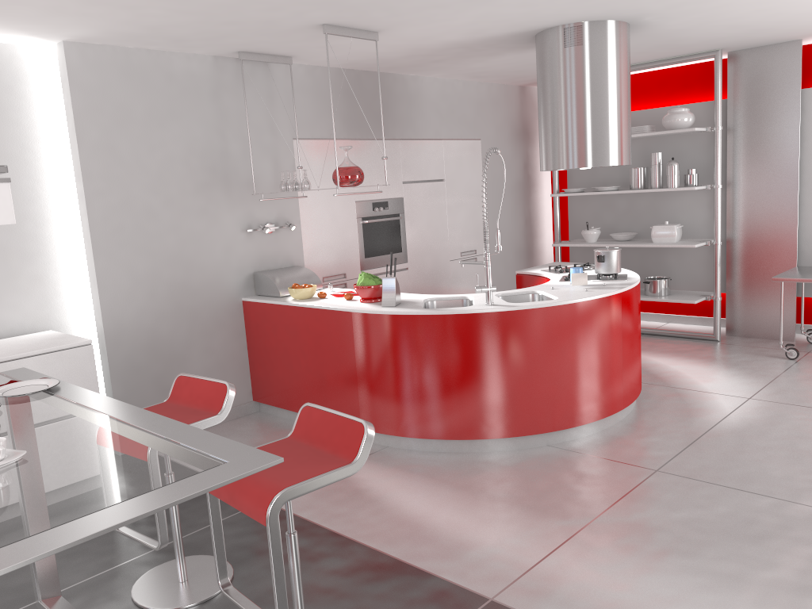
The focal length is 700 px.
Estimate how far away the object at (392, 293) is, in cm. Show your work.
Endpoints: (391, 277), (391, 307)
True span ≈ 18.6 cm
Span in pixels = 307 − 277 = 30 px
Distance = focal length × true span ÷ span in pixels = 700 × 18.6 ÷ 30 = 434.0 cm
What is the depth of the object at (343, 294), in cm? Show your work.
Endpoints: (332, 295), (356, 293)
True span ≈ 17.4 cm
Span in pixels = √((356 − 332)² + (295 − 293)²) = 24 px
Distance = focal length × true span ÷ span in pixels = 700 × 17.4 ÷ 24 = 507.5 cm
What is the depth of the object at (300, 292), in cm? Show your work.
Endpoints: (289, 294), (317, 288)
True span ≈ 19.7 cm
Span in pixels = √((317 − 289)² + (294 − 288)²) = 29 px
Distance = focal length × true span ÷ span in pixels = 700 × 19.7 ÷ 29 = 475.5 cm
